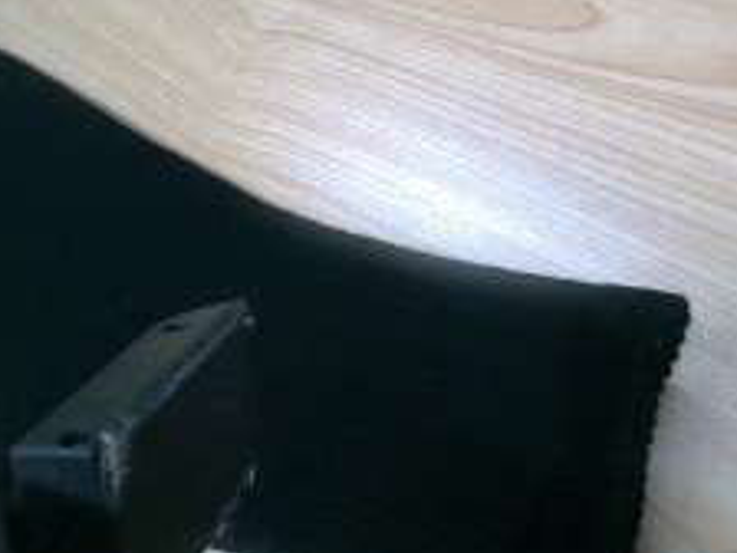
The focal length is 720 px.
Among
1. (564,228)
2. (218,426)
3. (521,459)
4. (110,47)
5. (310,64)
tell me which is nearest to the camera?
(218,426)

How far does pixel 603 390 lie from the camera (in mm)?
134

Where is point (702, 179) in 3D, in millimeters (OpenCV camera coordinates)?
(80, -24, 164)

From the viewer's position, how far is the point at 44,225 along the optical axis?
205 millimetres

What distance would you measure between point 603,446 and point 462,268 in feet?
0.184

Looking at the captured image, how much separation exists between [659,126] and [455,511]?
109 mm

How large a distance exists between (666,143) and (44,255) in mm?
163

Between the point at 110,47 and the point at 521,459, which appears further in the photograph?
the point at 110,47

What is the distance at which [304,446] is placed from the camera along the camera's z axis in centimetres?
15.4

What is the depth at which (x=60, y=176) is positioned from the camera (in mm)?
211

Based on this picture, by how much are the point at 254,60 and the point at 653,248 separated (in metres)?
0.129

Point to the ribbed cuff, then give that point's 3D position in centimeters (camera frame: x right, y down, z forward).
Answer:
[537, 462], at (3.2, 3.5, 13.2)

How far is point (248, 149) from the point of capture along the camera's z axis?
20.6 cm

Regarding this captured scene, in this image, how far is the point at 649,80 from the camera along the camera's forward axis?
0.181m

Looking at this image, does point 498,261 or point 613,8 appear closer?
point 498,261

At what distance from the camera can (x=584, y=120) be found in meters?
0.181

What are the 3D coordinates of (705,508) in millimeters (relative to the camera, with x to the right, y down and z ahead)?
(67, 46, 133)

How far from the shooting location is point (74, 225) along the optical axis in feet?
0.662
